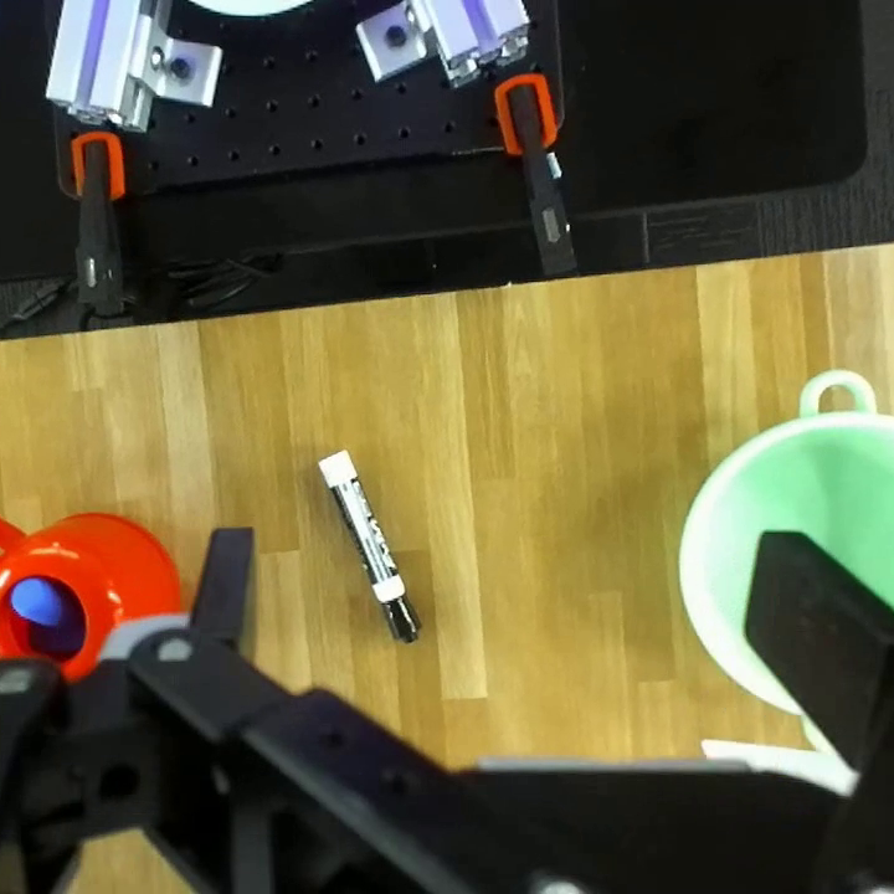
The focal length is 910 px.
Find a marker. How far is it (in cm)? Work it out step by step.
Pixel: (335, 467)
Endpoints: (331, 455), (412, 641)
Size in pixels = √((412 - 331)² + (641 - 455)²) = 203 px
Actual size ≈ 12.1 cm
Depth = focal length · actual size / size in pixels = 910 · 12.1 / 203 = 54.2 cm
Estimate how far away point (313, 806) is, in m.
0.085
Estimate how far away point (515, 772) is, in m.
0.100
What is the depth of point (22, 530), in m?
0.598
